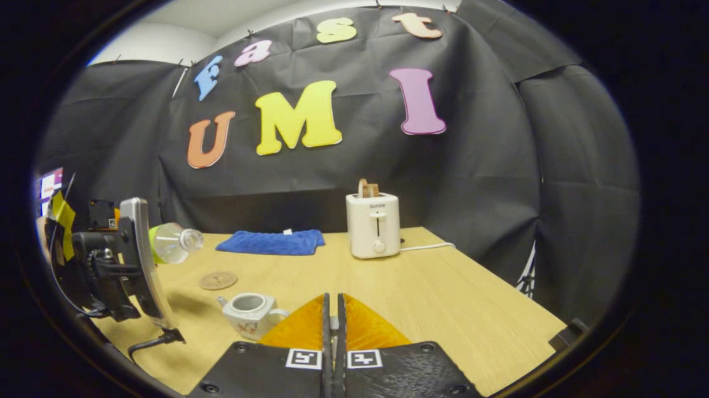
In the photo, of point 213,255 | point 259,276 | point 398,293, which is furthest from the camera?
point 213,255

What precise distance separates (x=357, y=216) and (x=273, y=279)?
253 mm

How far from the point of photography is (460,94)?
23.17 inches

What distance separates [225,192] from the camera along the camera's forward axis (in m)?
0.751

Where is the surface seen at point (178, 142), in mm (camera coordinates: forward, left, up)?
(787, 1003, 394)

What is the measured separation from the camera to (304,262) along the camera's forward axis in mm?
472

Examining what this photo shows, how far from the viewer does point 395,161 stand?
2.203 feet

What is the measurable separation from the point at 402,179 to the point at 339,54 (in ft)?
2.286

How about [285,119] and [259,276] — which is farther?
[285,119]

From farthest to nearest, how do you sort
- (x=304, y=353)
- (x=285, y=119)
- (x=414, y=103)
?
(x=285, y=119), (x=414, y=103), (x=304, y=353)

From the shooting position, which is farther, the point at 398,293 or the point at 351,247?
the point at 351,247

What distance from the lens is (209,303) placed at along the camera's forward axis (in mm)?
239

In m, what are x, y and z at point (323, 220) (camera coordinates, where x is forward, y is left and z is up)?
(0.731, 0.114, -0.091)

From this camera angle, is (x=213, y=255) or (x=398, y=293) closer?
(x=398, y=293)

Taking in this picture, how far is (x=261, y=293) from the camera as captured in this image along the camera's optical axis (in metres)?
0.308

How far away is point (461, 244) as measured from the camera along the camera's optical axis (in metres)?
0.657

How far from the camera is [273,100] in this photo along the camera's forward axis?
727 millimetres

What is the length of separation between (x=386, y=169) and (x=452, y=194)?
257 millimetres

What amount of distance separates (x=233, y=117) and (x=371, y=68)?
0.660 m

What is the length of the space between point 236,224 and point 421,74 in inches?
40.22

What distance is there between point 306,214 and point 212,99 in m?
0.919

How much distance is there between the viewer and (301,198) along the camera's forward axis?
72.2cm

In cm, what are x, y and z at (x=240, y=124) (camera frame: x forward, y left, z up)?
(74.6, 50.3, 38.9)
